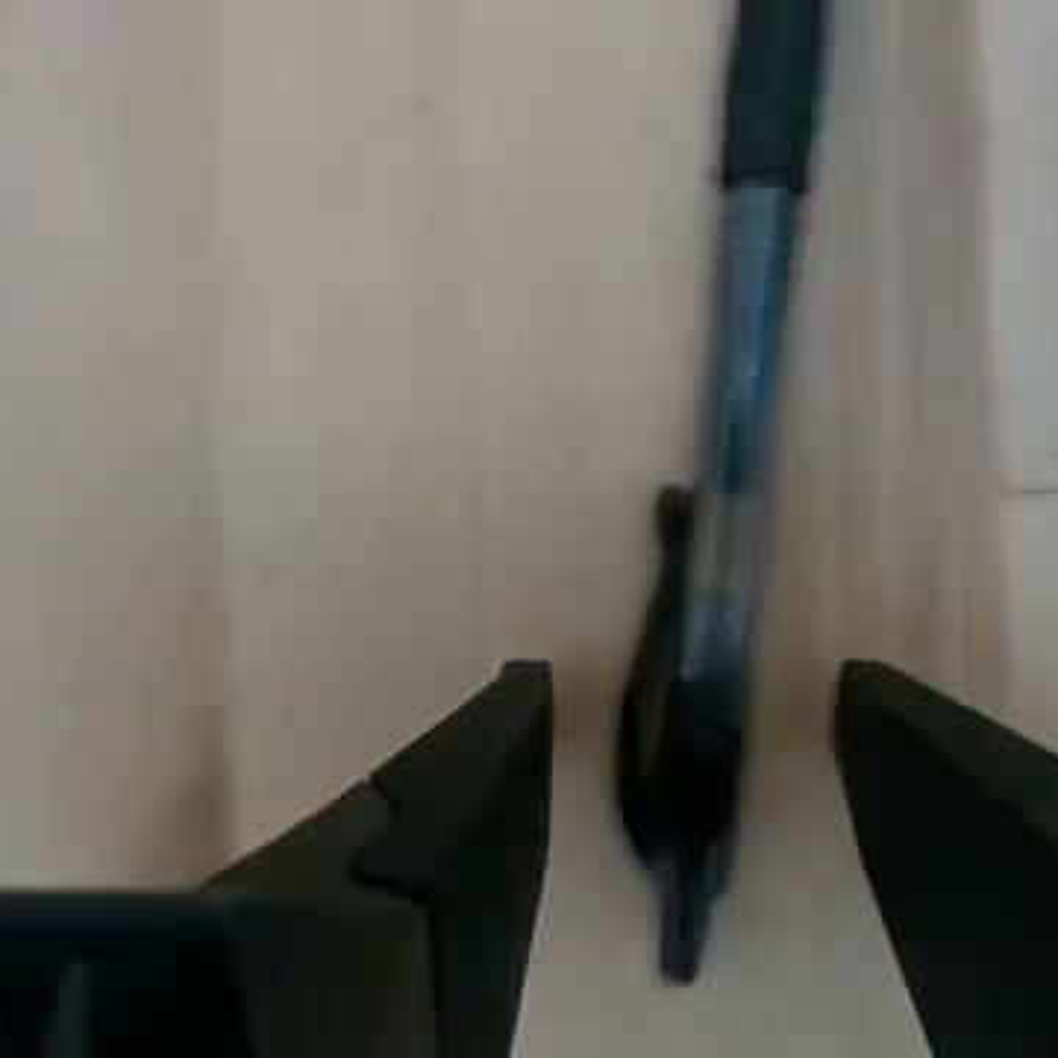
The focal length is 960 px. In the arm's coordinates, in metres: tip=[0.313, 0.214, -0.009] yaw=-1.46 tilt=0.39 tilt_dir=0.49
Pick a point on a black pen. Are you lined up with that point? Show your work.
Black pen: at (709, 504)
Going straight down, the gripper lands at: (697, 696)
Gap right in the image ~ 0.002 m
Gap up in the image ~ 0.021 m
Image right, in the arm's axes = (cos(yaw), sin(yaw)) = (cos(-1.46), sin(-1.46)) = (0.111, -0.994)
Image up, in the arm's axes = (-sin(yaw), cos(yaw)) = (0.994, 0.111)
Move = gap right * image right + gap up * image up = 0.002 * (0.111, -0.994) + 0.021 * (0.994, 0.111) = (0.021, 0.000) m
New position = tip + move = (0.313, 0.214) + (0.021, 0.000) = (0.334, 0.214) m
Length of the move = sqrt(0.021**2 + 0.000**2) = 0.021 m
Lined up (within 0.02 m)? 0.021 >= 0.02, so no
